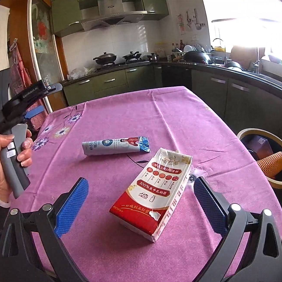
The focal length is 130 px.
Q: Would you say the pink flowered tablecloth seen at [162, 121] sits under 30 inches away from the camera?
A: yes
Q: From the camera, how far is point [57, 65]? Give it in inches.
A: 55.2 inches.
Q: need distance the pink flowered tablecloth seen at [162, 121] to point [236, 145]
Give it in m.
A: roughly 0.184 meters
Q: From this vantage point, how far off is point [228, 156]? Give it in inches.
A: That's 7.8 inches.
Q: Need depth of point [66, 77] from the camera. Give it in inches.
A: It's 66.6 inches away.
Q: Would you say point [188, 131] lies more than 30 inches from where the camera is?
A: no
